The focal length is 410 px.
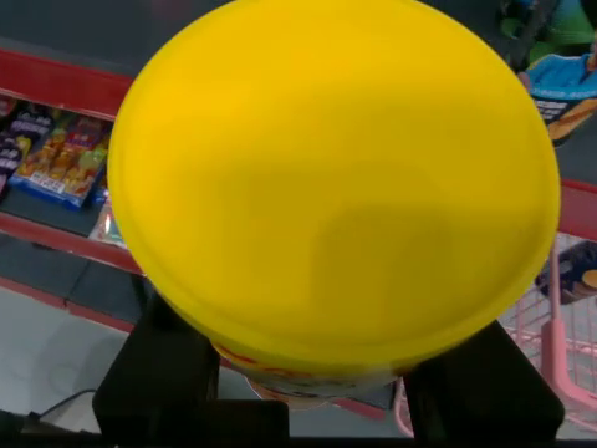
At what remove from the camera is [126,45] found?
0.35 m

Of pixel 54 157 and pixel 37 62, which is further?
pixel 54 157

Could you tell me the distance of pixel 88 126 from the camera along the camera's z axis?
2.620ft

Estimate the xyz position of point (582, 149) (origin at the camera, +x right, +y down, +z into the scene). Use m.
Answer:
(0.197, -0.052, 0.303)

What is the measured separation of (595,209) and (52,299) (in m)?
1.20

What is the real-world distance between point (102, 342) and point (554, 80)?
3.872 ft

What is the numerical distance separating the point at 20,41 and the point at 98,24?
0.227 ft

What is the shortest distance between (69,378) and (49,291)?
24.3 cm

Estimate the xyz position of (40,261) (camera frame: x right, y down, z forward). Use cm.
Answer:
(-73.5, 10.9, 111.5)

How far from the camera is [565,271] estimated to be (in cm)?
55.8

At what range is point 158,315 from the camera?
0.09m

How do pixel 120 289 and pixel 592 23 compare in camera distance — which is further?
pixel 120 289

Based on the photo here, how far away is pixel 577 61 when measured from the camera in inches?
9.37

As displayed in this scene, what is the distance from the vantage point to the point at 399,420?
958 millimetres

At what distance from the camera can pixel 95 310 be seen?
106.6 cm

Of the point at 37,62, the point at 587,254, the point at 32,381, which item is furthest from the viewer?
the point at 32,381

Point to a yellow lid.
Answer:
(333, 174)

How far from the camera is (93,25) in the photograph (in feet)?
1.20
